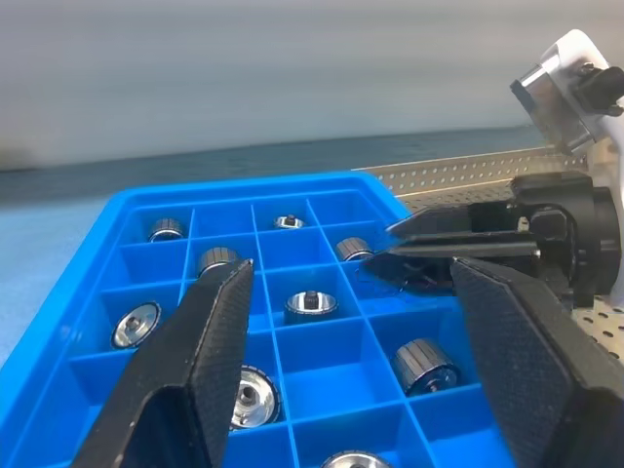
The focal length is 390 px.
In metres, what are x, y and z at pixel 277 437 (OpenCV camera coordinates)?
(-0.014, 0.084, 0.156)

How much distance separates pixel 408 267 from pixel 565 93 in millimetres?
100

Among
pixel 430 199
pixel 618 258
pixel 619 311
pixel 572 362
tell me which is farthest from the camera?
pixel 430 199

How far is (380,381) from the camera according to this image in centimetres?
19.4

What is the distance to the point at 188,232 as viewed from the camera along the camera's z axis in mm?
330

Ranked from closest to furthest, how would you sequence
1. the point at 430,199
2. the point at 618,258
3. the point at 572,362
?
the point at 572,362, the point at 618,258, the point at 430,199

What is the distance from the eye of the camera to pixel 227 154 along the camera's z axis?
0.59 meters

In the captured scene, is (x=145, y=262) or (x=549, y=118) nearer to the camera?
(x=549, y=118)

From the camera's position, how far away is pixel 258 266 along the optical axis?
0.920 ft

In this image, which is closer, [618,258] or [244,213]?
[618,258]

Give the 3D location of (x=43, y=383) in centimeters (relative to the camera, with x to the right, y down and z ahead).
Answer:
(-11.7, 6.5, 16.3)

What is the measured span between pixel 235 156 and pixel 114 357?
0.43 meters

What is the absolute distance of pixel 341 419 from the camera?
0.534ft

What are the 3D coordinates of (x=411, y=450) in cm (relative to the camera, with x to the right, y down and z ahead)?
(4.2, 9.2, 16.0)

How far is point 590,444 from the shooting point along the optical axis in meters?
0.06

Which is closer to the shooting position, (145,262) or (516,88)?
(516,88)

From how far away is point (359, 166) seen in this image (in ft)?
1.81

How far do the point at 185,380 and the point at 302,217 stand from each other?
29.8 cm

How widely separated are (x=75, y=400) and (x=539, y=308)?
0.20 meters

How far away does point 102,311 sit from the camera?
0.753 feet

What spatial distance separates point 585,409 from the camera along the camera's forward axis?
0.195 ft

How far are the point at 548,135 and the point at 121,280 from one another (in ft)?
0.88

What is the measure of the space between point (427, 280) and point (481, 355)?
103 mm
